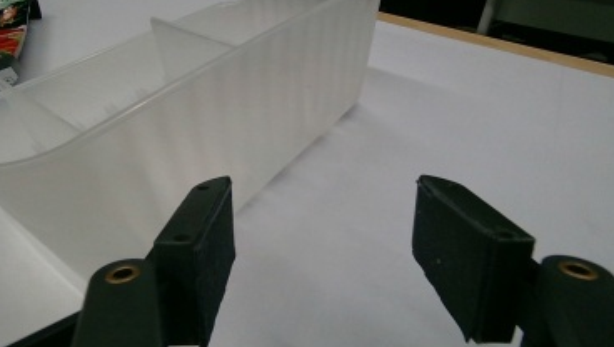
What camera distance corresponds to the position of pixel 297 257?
0.599 feet

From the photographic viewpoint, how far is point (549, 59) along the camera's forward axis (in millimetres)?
367

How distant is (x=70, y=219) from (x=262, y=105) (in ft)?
0.306

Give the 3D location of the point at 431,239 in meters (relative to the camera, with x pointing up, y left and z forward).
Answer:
(-0.017, -0.031, 0.092)

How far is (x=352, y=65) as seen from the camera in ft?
0.792

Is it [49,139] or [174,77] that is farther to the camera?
[174,77]

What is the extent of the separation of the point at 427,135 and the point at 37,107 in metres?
0.233

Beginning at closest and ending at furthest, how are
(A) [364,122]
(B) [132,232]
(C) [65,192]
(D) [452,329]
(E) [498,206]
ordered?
(C) [65,192] < (B) [132,232] < (D) [452,329] < (E) [498,206] < (A) [364,122]

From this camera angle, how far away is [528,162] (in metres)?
0.238

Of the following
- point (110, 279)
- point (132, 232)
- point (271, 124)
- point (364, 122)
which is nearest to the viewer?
point (110, 279)

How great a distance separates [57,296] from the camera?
0.164 meters

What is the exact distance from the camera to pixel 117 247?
135 millimetres

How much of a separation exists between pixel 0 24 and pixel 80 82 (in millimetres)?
220

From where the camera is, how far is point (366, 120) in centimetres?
26.7

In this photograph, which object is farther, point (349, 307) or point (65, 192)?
point (349, 307)

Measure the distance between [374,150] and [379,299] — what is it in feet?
0.349

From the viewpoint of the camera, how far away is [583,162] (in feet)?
0.786

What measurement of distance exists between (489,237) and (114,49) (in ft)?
0.809

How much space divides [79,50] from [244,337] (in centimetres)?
33.7

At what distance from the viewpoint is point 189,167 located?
0.147m

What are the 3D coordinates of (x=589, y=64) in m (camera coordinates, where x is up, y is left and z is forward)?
(0.107, -0.275, 0.363)

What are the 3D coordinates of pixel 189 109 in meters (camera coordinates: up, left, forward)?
(0.024, 0.044, 0.133)

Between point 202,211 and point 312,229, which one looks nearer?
point 202,211
